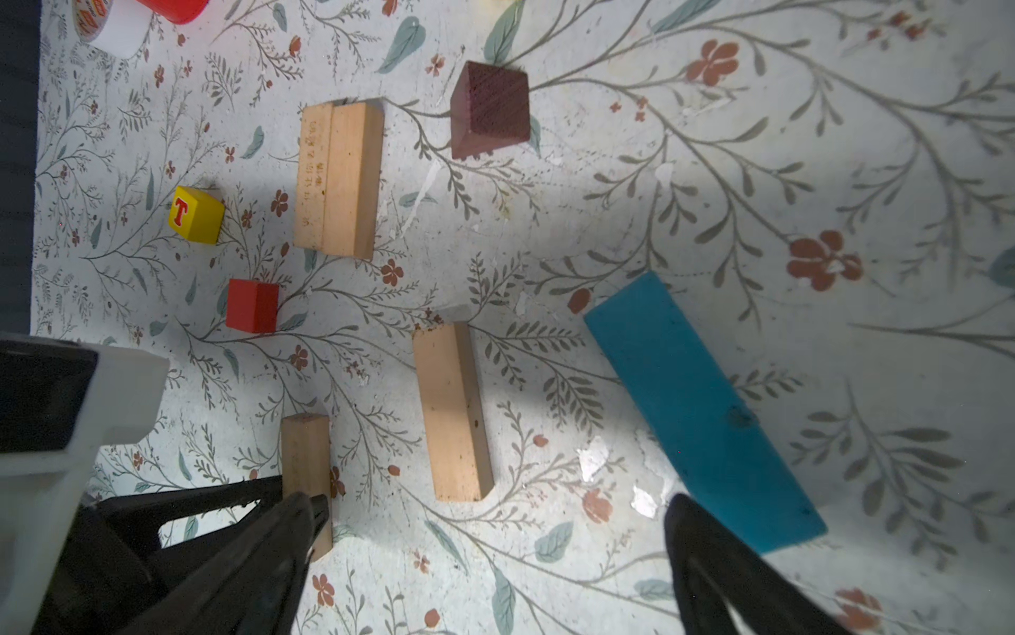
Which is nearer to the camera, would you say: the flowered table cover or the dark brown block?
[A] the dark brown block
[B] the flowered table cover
B

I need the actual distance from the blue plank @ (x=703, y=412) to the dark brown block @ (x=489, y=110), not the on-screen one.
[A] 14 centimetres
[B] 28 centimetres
A

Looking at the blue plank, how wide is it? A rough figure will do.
3 centimetres

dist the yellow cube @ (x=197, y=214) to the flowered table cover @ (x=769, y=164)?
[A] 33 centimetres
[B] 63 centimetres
A

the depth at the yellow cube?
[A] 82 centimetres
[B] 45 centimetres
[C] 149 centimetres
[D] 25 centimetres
D

